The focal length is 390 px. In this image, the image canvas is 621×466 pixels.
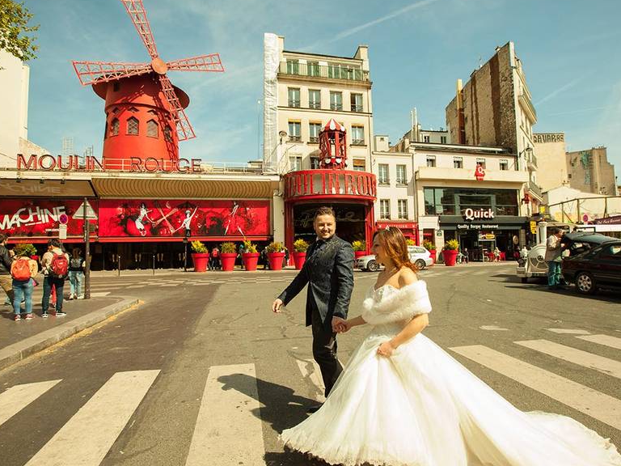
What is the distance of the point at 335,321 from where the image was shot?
10.4ft

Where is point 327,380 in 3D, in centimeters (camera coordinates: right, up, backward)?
(15, -128, -342)

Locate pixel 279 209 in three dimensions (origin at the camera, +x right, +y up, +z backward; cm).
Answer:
(-229, 174, -2999)

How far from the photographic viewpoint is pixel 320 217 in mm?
3551

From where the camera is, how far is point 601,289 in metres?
9.63

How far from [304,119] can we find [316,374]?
1165 inches

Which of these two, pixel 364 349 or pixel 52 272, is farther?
pixel 52 272

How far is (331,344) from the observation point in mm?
3333

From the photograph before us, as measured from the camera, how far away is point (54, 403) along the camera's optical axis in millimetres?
3901

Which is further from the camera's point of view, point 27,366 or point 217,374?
point 27,366

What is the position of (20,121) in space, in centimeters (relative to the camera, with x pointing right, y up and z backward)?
(-2288, 882, -3298)

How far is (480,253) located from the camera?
109 feet

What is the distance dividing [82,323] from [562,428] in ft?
25.8

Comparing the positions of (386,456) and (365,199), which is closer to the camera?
(386,456)

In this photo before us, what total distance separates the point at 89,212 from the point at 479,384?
12077mm

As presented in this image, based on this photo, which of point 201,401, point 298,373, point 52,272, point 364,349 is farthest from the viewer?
point 52,272

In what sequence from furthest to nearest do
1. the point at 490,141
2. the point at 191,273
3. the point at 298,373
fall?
the point at 490,141, the point at 191,273, the point at 298,373

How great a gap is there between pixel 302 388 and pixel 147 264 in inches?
1109

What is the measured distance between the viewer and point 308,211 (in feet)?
101

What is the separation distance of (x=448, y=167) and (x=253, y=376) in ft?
108

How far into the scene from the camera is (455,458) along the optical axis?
2135 mm

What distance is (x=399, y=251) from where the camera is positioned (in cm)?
268

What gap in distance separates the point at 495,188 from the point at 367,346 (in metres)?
36.9
